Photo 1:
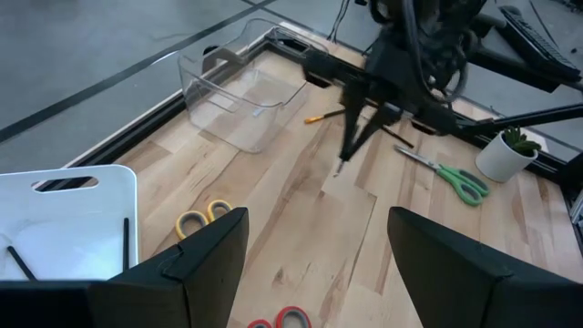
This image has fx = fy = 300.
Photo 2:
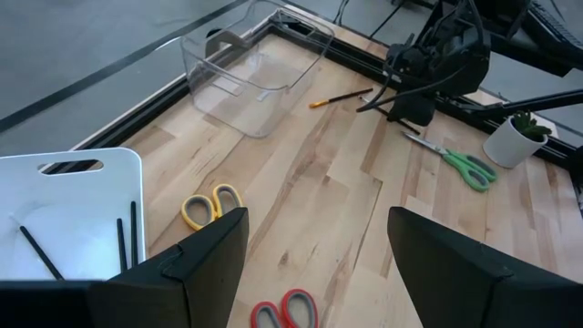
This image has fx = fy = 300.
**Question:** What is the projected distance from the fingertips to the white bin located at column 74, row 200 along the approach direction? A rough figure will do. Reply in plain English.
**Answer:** The fingertips would come level with the white bin located at column 74, row 200 after a forward move of 211 millimeters.

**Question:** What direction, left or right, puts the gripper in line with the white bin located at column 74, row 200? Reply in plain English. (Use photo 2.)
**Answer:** To grasp the white bin located at column 74, row 200, the jaws have to slide left.

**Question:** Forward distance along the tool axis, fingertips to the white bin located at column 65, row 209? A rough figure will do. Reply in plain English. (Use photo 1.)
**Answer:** Measured along the approach axis, the fingertips are short of the white bin located at column 65, row 209 by 198 millimeters.

